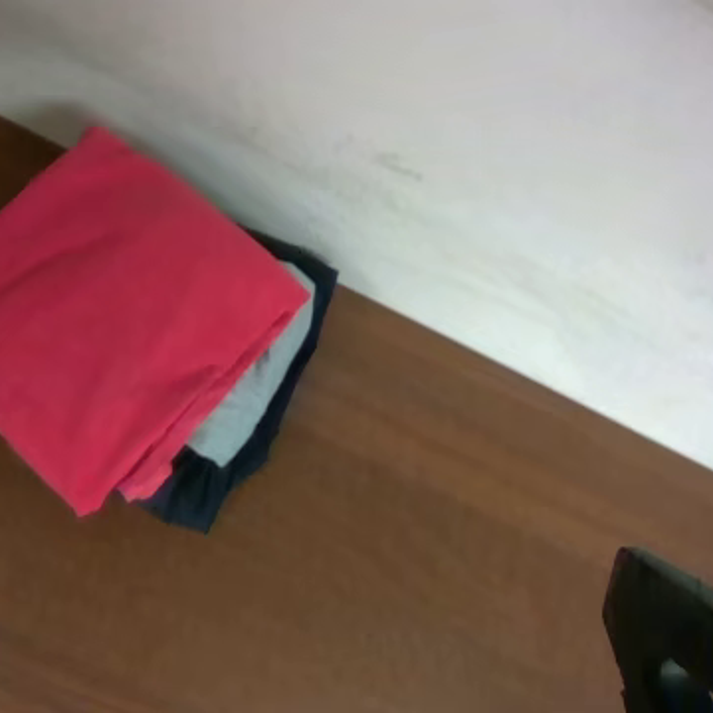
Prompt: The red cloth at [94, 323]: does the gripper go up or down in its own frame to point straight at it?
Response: down

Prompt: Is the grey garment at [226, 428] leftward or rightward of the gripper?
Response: left

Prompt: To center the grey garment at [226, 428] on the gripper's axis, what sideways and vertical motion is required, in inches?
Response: left by 2.1 in, then down by 7.1 in

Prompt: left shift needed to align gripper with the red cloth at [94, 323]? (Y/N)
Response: Y

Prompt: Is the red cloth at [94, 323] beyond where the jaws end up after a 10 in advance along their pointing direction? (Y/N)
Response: Y

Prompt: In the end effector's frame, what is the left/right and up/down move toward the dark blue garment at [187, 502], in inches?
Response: left by 3.4 in, then down by 9.5 in

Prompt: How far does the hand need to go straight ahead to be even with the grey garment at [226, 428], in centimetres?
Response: 32.9 cm

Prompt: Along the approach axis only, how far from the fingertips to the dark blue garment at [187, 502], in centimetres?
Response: 32.0 cm

